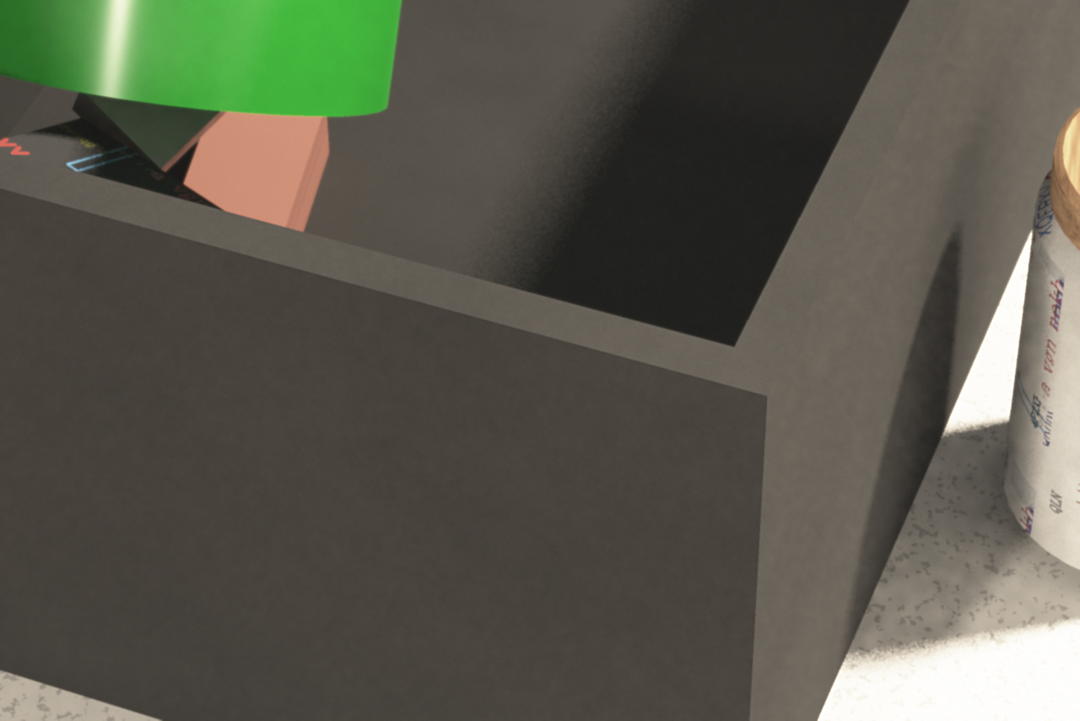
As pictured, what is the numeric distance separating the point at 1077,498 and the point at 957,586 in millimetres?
42

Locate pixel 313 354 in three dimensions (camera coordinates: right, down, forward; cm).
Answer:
(-4.9, -0.1, 77.8)

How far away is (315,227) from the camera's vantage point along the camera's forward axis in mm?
1017

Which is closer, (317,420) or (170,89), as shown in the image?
(317,420)

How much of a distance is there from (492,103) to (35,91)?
0.442ft

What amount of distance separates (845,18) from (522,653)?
12.85 inches

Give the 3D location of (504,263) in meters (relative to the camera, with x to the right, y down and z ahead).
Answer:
(-0.010, -0.027, 1.006)

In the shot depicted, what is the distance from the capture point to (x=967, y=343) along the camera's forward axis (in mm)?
961

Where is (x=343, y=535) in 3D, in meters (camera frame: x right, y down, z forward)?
(-0.045, 0.040, 0.816)

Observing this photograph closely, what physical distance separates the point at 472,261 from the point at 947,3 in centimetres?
22.2

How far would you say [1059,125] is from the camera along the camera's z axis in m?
1.017

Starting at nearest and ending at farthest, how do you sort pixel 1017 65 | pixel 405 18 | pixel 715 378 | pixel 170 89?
pixel 715 378 < pixel 170 89 < pixel 1017 65 < pixel 405 18

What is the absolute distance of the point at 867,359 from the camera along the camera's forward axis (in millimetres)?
829

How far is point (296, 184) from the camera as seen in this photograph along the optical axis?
100.3 cm

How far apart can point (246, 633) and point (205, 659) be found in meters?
0.019

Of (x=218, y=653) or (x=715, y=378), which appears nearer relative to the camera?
(x=715, y=378)

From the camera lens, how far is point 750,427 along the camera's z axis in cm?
74.1

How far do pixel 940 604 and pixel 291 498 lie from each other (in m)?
0.193

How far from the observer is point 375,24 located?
892mm

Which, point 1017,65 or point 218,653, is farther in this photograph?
point 1017,65

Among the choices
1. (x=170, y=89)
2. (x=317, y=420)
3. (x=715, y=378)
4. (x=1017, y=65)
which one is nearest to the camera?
(x=715, y=378)

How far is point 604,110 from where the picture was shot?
1.053 m

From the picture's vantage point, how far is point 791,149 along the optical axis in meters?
1.040
